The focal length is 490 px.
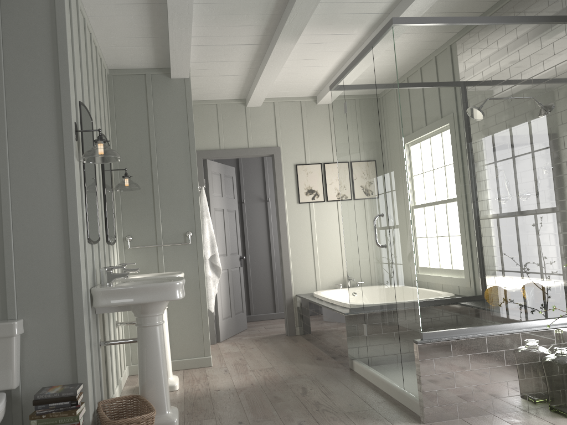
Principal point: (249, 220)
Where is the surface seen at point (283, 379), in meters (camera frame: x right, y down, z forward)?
(0.27, 1.26, 3.85)

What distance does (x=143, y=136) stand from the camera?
178 inches

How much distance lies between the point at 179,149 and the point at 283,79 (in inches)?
56.2

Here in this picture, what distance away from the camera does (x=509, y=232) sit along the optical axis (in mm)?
2942

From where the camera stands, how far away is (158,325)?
10.0ft

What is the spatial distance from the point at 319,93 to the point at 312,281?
219 cm

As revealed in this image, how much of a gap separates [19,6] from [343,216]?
2687 millimetres

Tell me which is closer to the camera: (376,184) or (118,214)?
(376,184)

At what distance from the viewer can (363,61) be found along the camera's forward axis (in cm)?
338

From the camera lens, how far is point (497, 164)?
2.96 meters

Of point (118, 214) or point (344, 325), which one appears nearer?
point (344, 325)

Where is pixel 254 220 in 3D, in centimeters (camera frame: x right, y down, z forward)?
(7, 1, 697)

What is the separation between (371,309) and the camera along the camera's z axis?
3554 mm

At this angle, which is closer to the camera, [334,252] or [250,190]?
[334,252]

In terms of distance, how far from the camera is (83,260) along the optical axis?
2793 mm

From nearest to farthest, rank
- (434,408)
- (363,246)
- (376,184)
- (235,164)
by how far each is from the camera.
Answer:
(434,408) → (376,184) → (363,246) → (235,164)

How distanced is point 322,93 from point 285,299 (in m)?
2.40

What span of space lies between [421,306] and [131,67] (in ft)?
10.7

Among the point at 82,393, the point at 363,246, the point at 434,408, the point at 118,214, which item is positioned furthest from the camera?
the point at 118,214

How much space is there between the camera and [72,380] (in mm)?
2630

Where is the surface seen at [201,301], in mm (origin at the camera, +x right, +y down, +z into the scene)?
(-436, 750, 4491)

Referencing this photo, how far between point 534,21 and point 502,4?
2.55ft

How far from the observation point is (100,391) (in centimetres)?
302
